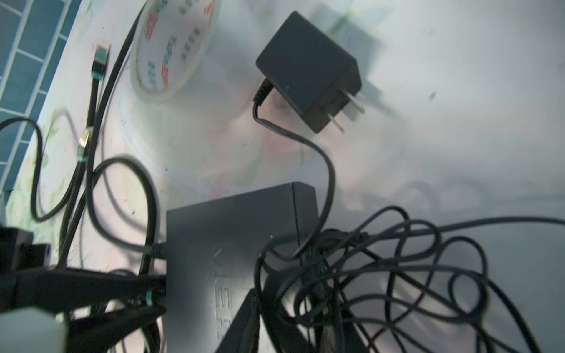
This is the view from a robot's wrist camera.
how long is the thing, the black power adapter @ <308, 70>
In centimetres, please. Round it. Answer in JSON. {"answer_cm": 5}
What is the distance between the camera and the tape roll @ <174, 46>? In centimetres, please. Round it. Answer in JSON. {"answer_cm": 16}
